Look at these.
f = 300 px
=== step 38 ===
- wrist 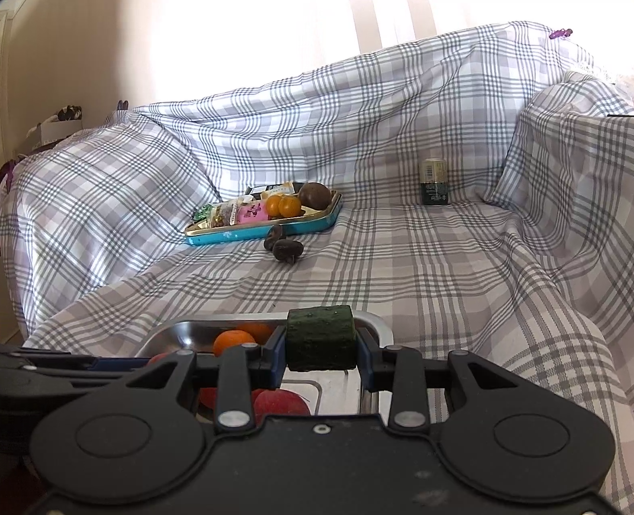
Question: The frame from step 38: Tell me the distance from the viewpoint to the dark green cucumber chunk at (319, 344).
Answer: 12.3 centimetres, roughly.

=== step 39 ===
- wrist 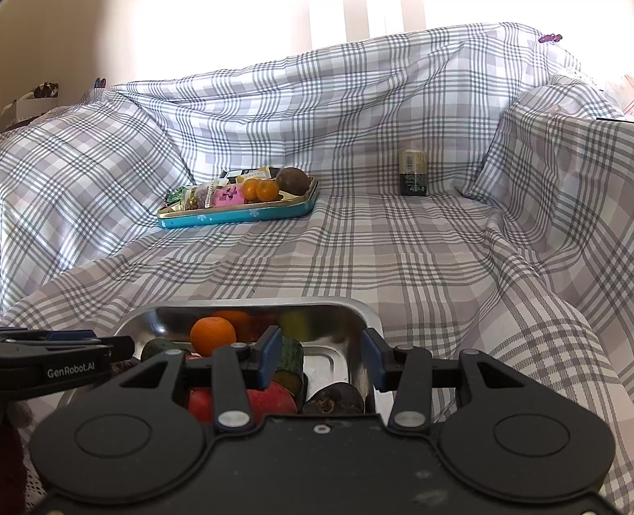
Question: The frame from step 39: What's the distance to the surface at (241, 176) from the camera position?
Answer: Its depth is about 63.2 centimetres.

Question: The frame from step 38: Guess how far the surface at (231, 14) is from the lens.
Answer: Depth: 55.8 centimetres.

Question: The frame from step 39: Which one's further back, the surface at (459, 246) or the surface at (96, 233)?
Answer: Farther: the surface at (96, 233)

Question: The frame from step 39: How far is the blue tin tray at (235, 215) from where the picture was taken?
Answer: Roughly 48.7 centimetres from the viewpoint.

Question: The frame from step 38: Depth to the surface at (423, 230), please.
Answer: 45.3 centimetres.

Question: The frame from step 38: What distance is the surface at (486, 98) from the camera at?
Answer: About 45.0 centimetres from the camera.

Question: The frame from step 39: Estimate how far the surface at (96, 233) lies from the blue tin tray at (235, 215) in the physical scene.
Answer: ~27.2 centimetres

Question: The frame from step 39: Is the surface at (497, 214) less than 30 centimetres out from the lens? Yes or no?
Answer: No

